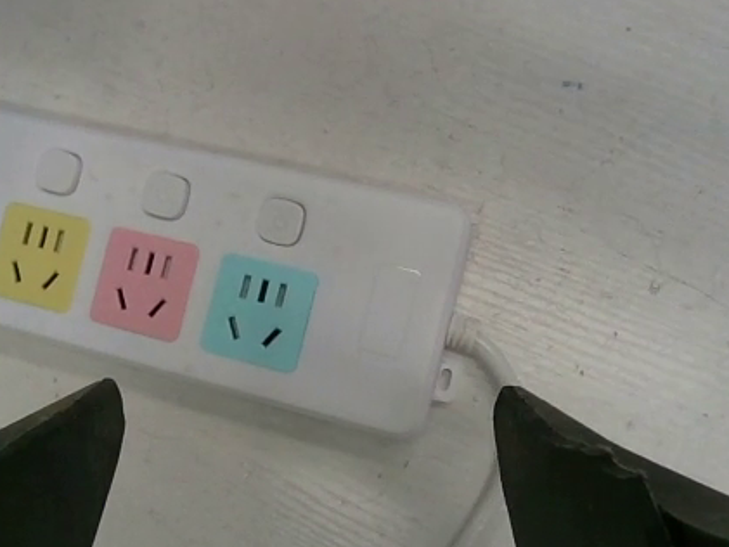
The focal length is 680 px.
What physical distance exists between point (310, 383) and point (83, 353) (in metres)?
0.10

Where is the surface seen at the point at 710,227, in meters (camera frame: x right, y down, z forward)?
(0.119, -0.015, 0.239)

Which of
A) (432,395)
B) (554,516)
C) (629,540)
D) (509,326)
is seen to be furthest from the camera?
(509,326)

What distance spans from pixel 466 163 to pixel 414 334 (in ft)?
0.24

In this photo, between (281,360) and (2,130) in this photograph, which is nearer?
(281,360)

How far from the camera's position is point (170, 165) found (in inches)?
9.24

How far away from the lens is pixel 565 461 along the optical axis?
0.10 meters

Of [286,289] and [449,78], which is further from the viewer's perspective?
[449,78]

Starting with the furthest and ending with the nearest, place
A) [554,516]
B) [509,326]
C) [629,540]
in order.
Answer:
[509,326], [554,516], [629,540]

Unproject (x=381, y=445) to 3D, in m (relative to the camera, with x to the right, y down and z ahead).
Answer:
(0.006, 0.063, 0.242)

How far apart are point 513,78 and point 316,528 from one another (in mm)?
179

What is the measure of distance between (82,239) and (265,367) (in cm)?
8.0

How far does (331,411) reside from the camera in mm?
216

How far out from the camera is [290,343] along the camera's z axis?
0.724 ft

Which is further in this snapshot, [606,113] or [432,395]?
[606,113]

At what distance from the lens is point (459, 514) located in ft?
0.77

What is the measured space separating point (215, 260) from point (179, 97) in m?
0.08

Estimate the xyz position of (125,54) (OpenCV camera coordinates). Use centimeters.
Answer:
(-9.6, -8.8, 27.5)

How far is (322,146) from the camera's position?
0.26 metres

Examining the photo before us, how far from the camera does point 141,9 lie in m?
0.28

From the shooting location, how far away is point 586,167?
0.25m

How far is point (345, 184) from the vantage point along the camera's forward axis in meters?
0.23

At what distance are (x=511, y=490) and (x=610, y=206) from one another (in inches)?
5.45
